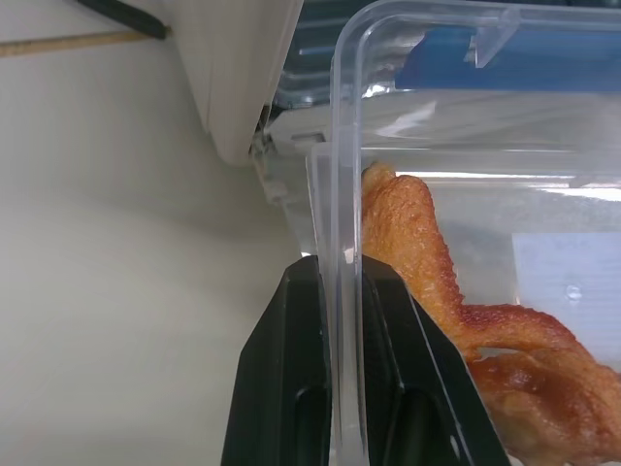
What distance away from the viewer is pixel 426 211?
0.361ft

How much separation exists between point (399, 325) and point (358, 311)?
0.047ft

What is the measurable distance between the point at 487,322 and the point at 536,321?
0.052ft

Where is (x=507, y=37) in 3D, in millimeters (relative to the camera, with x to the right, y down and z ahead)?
(55, -55, 104)

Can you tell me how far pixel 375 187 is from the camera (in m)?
0.113

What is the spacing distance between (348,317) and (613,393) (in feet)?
0.247

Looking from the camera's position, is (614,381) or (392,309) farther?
(614,381)

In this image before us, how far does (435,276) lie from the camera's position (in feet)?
0.350

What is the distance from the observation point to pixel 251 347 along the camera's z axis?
67 millimetres

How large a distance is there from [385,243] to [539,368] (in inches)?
2.09

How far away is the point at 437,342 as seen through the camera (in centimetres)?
6.7

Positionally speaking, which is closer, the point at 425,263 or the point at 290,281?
the point at 290,281

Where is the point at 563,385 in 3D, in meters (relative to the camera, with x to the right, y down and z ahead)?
(0.066, 0.039, 0.098)

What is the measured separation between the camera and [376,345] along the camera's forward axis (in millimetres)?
69

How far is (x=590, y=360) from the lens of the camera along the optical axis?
4.10 inches

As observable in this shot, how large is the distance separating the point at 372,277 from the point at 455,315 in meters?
0.040

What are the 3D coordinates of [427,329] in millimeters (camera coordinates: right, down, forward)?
(21, 17, 69)

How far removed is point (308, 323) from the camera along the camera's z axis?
6.7cm

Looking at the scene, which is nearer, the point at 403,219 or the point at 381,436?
the point at 381,436

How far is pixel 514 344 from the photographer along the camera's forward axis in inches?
4.24
